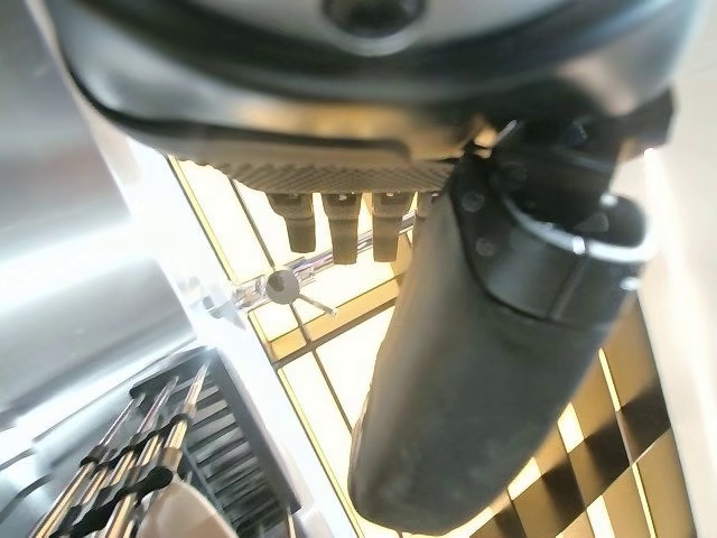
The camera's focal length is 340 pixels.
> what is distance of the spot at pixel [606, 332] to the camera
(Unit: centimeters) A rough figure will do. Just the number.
5
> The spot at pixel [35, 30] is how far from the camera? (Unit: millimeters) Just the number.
272
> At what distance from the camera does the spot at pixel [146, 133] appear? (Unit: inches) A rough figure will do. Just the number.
2
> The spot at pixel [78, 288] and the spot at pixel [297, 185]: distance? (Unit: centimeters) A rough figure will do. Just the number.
33
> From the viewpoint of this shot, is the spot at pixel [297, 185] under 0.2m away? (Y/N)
Y.
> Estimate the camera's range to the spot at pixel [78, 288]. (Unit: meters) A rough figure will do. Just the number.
0.30
